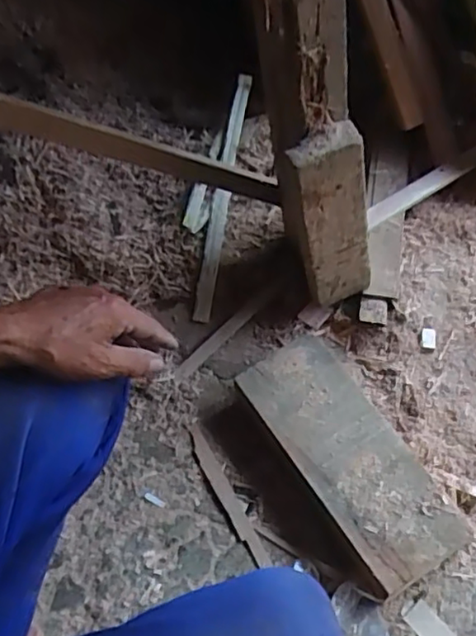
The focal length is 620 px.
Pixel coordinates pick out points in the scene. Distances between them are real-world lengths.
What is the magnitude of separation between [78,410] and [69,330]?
72 mm

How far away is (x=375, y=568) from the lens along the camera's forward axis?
60.2cm

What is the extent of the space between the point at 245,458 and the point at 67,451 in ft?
0.862

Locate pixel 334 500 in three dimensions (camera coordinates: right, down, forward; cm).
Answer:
(10.5, 19.8, 65.1)

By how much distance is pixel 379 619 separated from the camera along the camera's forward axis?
0.618 meters

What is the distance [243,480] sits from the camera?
72.7cm

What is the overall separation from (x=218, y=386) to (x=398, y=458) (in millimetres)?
257

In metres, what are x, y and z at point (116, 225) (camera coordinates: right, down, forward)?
(-0.168, -0.126, 0.933)

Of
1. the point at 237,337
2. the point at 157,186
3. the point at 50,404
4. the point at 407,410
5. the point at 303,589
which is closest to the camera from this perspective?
the point at 303,589

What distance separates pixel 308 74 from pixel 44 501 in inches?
17.62

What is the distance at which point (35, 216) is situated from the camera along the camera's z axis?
90.5 centimetres

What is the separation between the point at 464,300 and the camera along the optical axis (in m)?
0.843

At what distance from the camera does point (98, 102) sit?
1.025m

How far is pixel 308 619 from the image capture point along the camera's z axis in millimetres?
411

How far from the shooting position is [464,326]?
2.701 ft

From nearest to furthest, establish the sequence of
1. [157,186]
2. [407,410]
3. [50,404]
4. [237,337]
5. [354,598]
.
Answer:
[50,404], [354,598], [407,410], [237,337], [157,186]

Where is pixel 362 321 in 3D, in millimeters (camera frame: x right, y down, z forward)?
(165, 7, 811)

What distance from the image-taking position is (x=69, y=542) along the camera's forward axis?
0.722 m

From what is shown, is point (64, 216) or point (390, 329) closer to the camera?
point (390, 329)

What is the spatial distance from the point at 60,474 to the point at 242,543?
0.802 feet

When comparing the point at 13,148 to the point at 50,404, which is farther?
the point at 13,148

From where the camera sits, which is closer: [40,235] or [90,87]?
[40,235]

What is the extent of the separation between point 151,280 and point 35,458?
0.407 metres
